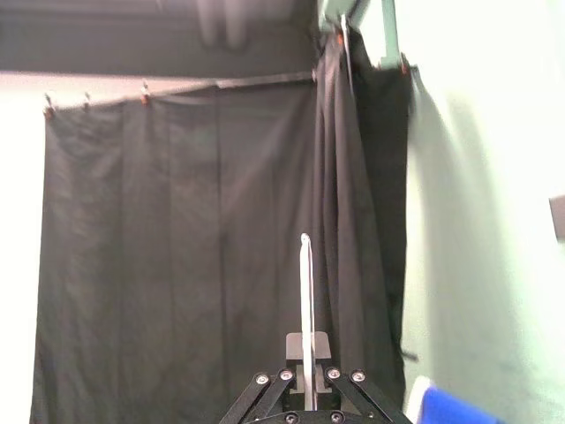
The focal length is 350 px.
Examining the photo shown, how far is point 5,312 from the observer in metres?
1.285

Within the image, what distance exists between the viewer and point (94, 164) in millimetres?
1343

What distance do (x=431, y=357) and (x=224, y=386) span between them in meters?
0.691

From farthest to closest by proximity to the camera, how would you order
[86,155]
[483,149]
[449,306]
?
1. [86,155]
2. [449,306]
3. [483,149]

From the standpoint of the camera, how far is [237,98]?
52.66 inches

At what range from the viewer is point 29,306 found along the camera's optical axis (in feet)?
4.198

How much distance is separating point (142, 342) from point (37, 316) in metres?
0.408

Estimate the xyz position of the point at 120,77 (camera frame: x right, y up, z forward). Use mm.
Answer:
(-1233, 1047, 2571)

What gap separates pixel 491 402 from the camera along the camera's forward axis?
2.885ft

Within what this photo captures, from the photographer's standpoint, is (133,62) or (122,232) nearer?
(122,232)

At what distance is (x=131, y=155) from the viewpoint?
52.41 inches

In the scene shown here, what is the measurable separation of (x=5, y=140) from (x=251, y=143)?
1295 millimetres

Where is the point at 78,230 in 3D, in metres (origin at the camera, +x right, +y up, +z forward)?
(-0.769, -0.049, 1.278)

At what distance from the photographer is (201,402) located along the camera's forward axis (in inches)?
43.85

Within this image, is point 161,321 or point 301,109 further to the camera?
point 301,109

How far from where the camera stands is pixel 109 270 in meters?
1.235

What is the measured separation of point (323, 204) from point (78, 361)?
3.238 feet

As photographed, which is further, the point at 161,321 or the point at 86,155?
the point at 86,155

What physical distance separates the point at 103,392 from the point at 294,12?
281.4 cm

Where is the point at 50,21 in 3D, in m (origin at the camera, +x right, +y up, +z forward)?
(-1.802, 1.503, 2.642)

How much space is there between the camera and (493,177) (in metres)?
0.876

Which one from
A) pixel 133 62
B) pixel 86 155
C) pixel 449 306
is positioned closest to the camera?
pixel 449 306

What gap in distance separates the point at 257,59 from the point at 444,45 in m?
1.839
